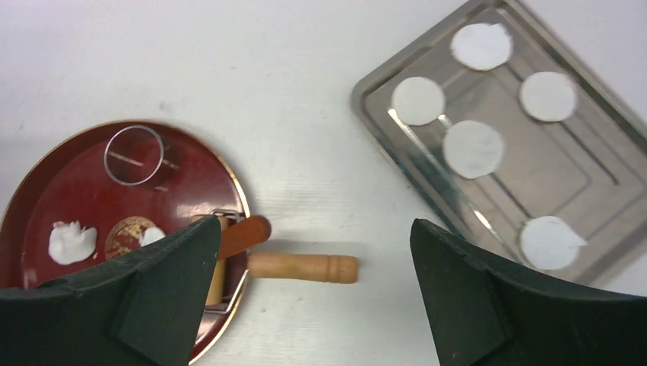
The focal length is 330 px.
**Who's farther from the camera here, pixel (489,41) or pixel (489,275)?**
pixel (489,41)

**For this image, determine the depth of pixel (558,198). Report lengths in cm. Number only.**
38.2

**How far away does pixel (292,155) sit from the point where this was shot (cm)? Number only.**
40.8

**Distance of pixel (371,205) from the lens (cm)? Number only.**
39.3

